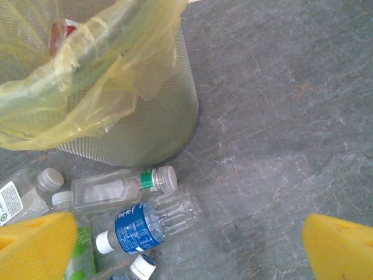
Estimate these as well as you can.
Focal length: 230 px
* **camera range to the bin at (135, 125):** 8.8 in
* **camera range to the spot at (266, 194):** 13.6 in
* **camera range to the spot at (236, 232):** 13.3 in
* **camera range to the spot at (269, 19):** 17.7 in
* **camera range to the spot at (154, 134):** 10.5 in
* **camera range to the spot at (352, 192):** 12.7 in
